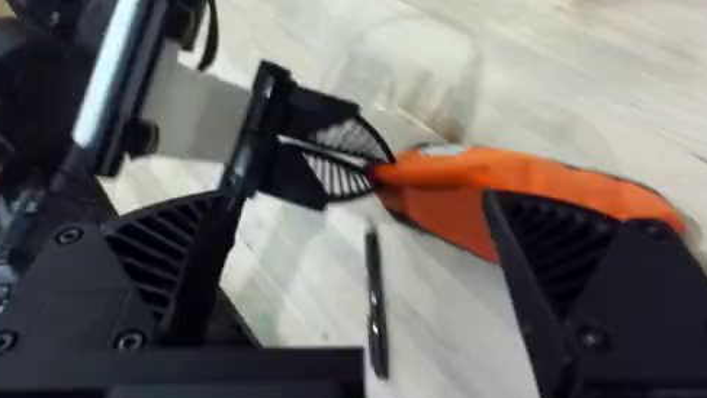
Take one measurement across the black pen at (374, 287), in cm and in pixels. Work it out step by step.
Actual size ≈ 13.7 cm
Opposite edges: (370, 222), (380, 377)
Size in the image = √((380 − 370)² + (377 − 222)²) = 155 px
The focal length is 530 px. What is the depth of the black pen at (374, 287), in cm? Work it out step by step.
Depth = focal length × actual size / size in the image = 530 × 13.7 / 155 = 46.8 cm
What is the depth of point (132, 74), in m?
0.253
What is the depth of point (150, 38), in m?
0.253
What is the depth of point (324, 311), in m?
0.523
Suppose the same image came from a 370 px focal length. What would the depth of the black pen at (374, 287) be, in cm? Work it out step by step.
Depth = focal length × actual size / size in the image = 370 × 13.7 / 155 = 32.7 cm
